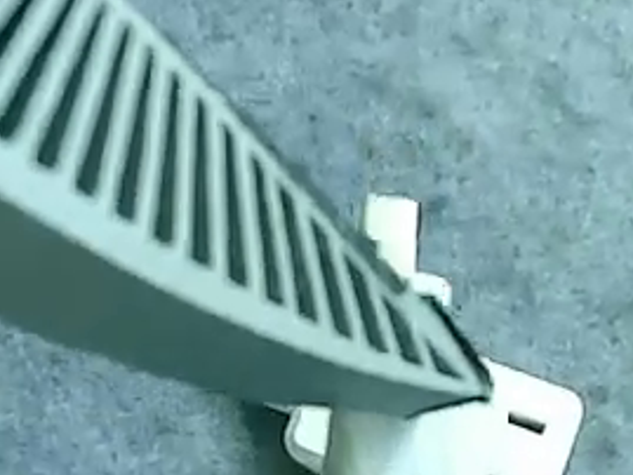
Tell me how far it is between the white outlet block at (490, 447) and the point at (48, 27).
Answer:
4.2 inches
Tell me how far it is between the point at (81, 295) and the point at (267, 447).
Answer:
4.2 inches
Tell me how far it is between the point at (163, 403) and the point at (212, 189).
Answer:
4.0 inches
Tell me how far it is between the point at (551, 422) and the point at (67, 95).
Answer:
4.3 inches
